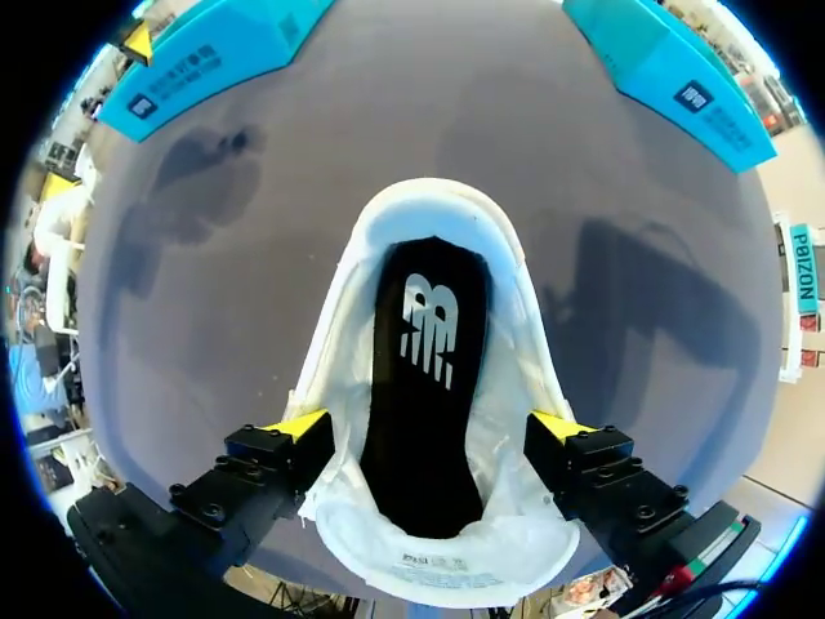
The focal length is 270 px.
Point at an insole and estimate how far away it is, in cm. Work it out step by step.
Location: (433, 413)
Endpoints: (372, 386), (474, 389)
Size in the image = sqrt((474 - 372)^2 + (389 - 386)^2) = 102 px
Actual size ≈ 5.4 cm
Depth = focal length * actual size / size in the image = 270 * 5.4 / 102 = 14.3 cm
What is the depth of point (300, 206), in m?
0.184
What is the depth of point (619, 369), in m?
0.190
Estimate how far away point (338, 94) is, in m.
0.183
